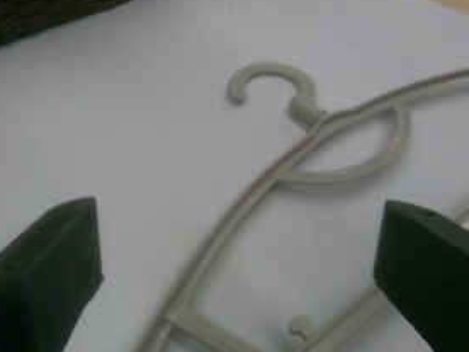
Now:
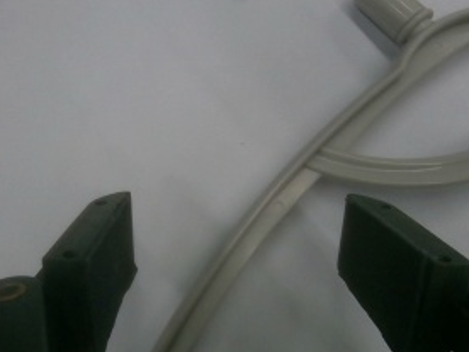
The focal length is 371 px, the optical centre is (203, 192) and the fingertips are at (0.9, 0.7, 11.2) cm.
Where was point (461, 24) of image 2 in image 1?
[341, 116]
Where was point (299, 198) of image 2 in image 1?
[265, 193]
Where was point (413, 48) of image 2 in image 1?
[317, 125]
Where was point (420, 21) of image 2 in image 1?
[320, 115]
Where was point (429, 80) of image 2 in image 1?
[330, 143]
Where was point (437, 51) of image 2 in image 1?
[331, 128]
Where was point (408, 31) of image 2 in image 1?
[315, 120]
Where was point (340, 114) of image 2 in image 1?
[284, 153]
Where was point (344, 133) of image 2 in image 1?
[287, 161]
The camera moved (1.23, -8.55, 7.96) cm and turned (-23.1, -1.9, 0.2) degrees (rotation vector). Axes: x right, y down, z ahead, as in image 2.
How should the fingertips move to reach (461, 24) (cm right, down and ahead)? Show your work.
Same point in image 1: (341, 116)
Lens distortion: small
With the camera's turn undone = (341, 116) rotated by (23.1, 1.9, -0.2) degrees = (383, -68)
Shift in y = -68 - 24 = -92 px
Pixels from centre = -68 - 192 = -260 px
Depth = (focal length * move down - pixels from centre * move ahead) / shift = (371 * (-8.55) - (-260) * 7.96) / (-92) = (-3172.05 - (-2069.6)) / (-92) = -1102.45 / (-92) = 12.0 cm
Right of the camera = (x - centre x) * depth / focal length = (461 - 203) * 12.0 / 371 = 8.3 cm
Down from the camera = (y - centre y) * depth / focal length = (24 - 192) * 12.0 / 371 = -5.4 cm
From the fingertips = (right, down, depth) - fingertips = (8.3, -5.4, 12.0) - (0.9, 0.7, 11.2) = (7.4, -6.1, 0.8) cm
Would the fingertips close on that exact spot? no
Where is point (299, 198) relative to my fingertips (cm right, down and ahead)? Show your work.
Same point in image 1: (265, 193)
Lens distortion: small
With the camera's turn undone = (265, 193) rotated by (23.1, 1.9, -0.2) degrees = (284, 34)
Shift in y = 34 - 198 = -164 px
Pixels from centre = 34 - 192 = -158 px
Depth = (focal length * move down - pixels from centre * move ahead) / shift = (371 * (-8.55) - (-158) * 7.96) / (-164) = (-3172.05 - (-1257.68)) / (-164) = -1914.37 / (-164) = 11.7 cm
Right of the camera = (x - centre x) * depth / focal length = (299 - 203) * 11.7 / 371 = 3.0 cm
Down from the camera = (y - centre y) * depth / focal length = (198 - 192) * 11.7 / 371 = 0.2 cm
From the fingertips = (right, down, depth) - fingertips = (3.0, 0.2, 11.7) - (0.9, 0.7, 11.2) = (2.1, -0.5, 0.5) cm
Would the fingertips close on that exact spot? maybe
